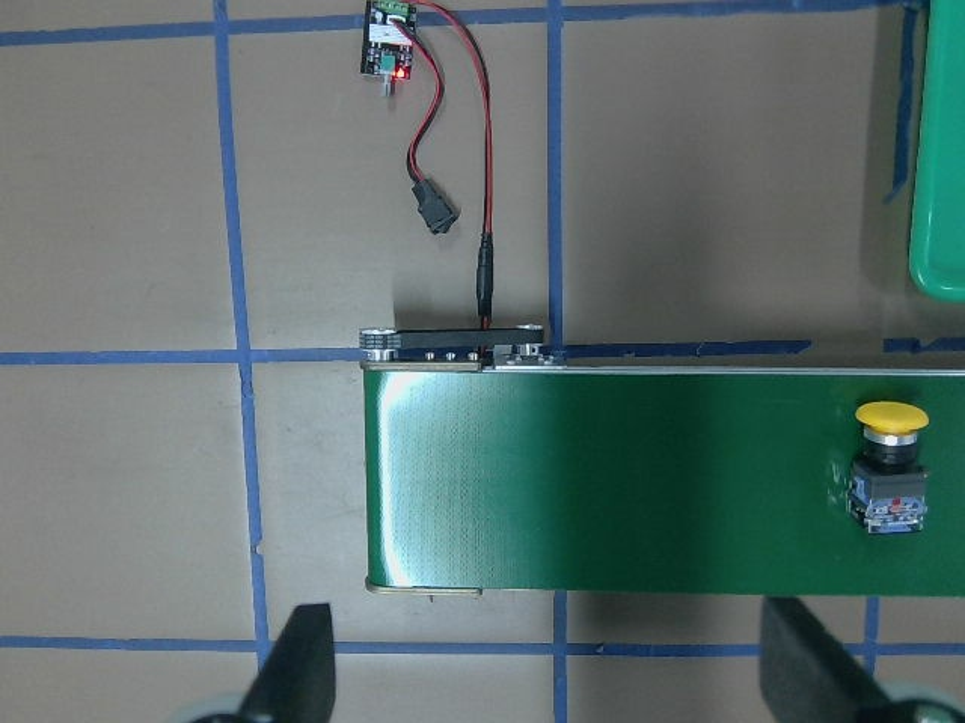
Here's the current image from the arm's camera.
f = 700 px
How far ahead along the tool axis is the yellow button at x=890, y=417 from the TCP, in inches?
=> 10.9
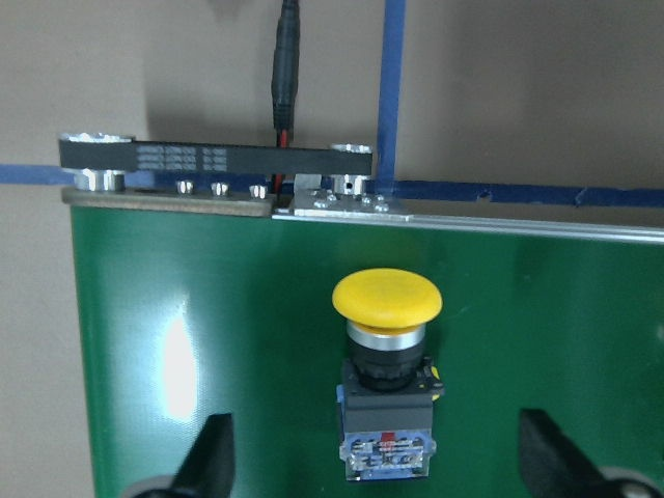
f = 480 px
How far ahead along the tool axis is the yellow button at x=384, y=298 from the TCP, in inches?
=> 0.9
